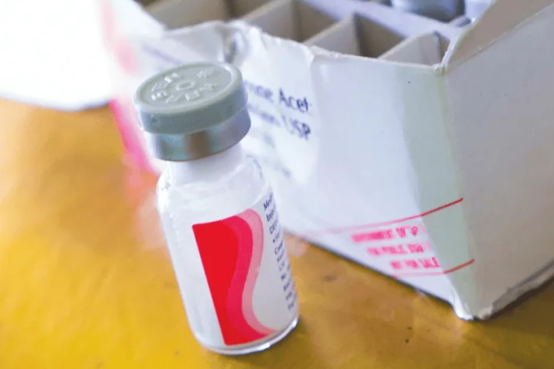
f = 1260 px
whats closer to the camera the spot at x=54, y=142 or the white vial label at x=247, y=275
The white vial label at x=247, y=275.

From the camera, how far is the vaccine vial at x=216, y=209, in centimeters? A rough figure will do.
About 16 centimeters.

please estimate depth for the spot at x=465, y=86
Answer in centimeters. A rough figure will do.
About 15 centimeters.

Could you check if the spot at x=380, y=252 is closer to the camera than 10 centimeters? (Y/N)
N.

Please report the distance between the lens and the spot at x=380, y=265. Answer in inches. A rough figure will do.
About 7 inches.

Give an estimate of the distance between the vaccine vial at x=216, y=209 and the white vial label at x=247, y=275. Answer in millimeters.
About 9 millimeters.

